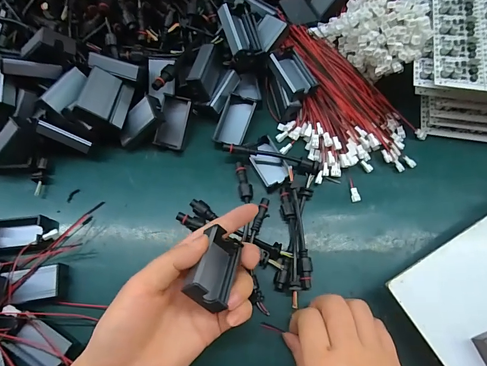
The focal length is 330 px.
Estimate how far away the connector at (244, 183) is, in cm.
32.6
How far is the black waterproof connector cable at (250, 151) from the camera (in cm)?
32.4
